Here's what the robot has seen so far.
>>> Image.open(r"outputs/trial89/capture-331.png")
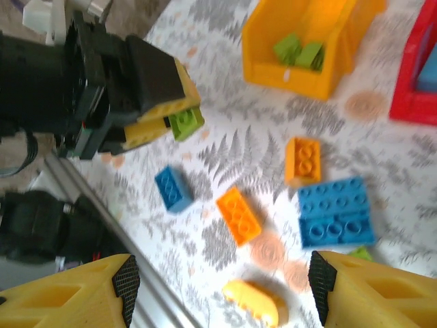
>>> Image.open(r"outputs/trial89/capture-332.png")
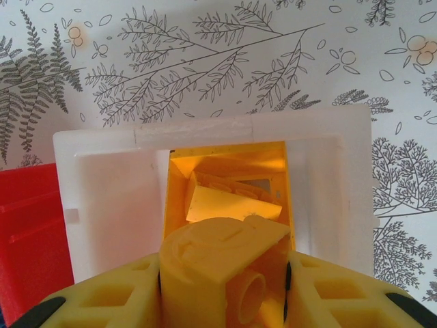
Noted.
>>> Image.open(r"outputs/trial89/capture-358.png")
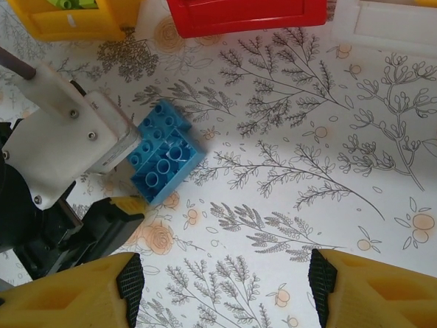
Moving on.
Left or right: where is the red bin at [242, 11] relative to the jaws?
Right
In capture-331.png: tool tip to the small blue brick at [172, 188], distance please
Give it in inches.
About 11 inches
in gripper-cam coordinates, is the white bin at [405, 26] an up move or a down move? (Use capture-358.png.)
Up
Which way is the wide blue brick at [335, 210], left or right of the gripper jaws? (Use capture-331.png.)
Right
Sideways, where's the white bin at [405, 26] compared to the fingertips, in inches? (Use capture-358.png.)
Right 4 inches
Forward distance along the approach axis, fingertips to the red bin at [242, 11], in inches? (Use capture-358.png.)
About 7 inches
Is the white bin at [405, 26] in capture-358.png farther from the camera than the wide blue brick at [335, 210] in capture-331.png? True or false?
False
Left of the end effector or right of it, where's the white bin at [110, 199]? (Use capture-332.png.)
Left
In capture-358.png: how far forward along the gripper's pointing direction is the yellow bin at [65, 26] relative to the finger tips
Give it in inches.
About 10 inches
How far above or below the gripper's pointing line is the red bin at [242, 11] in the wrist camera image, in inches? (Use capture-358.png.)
Up 3 inches
